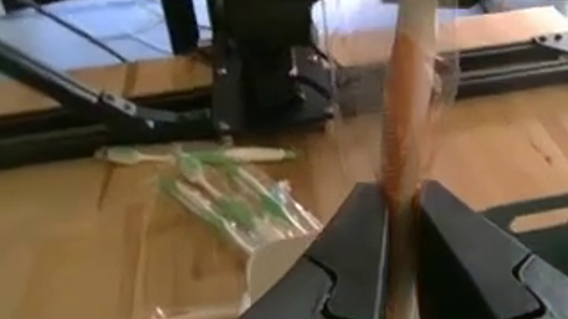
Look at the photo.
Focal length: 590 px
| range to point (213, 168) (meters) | 0.570 |
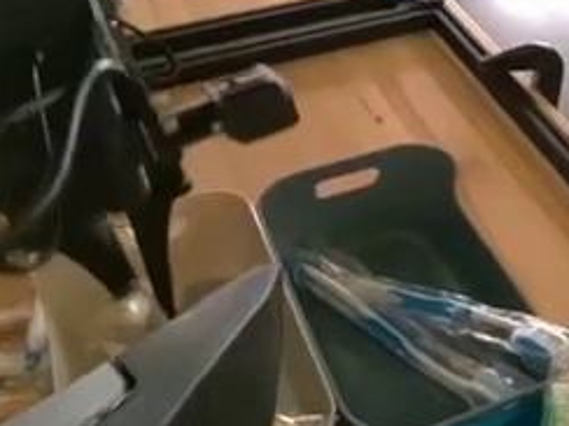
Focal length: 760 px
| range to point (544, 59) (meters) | 0.664 |
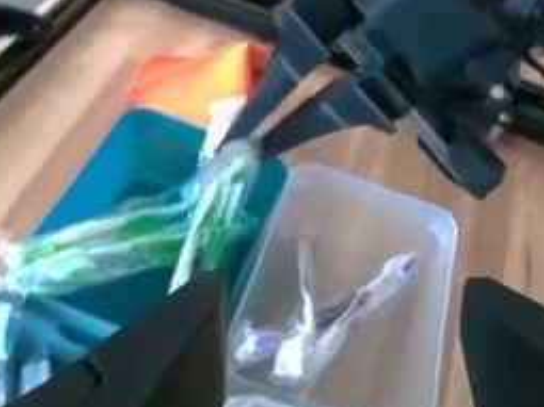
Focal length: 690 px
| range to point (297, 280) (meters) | 0.482 |
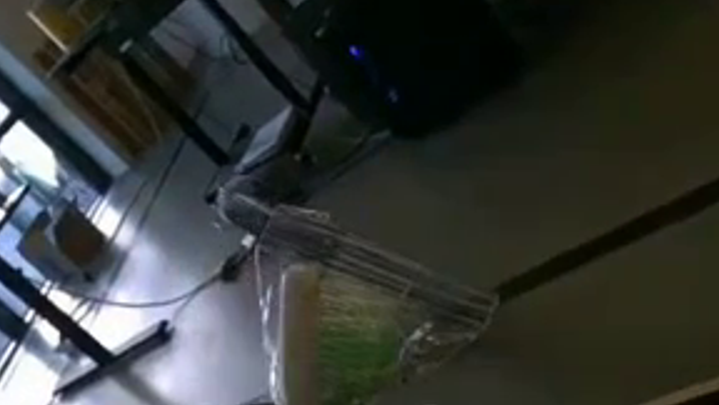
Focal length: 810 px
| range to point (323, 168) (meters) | 3.278 |
